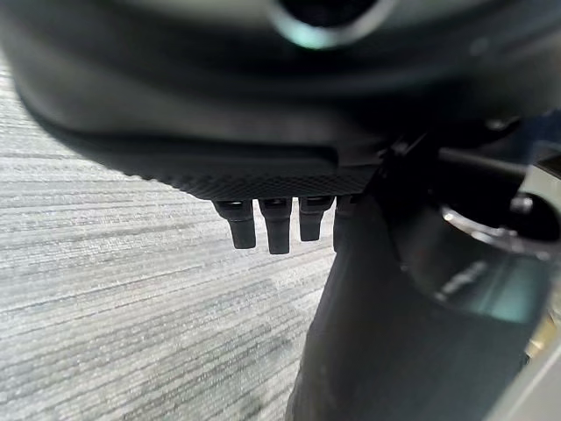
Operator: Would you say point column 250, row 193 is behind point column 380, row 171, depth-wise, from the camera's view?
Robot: Yes.
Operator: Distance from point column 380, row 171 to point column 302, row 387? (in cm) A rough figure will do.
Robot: About 7 centimetres.
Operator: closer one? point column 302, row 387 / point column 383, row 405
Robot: Point column 383, row 405.
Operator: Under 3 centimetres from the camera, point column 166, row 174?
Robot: No.
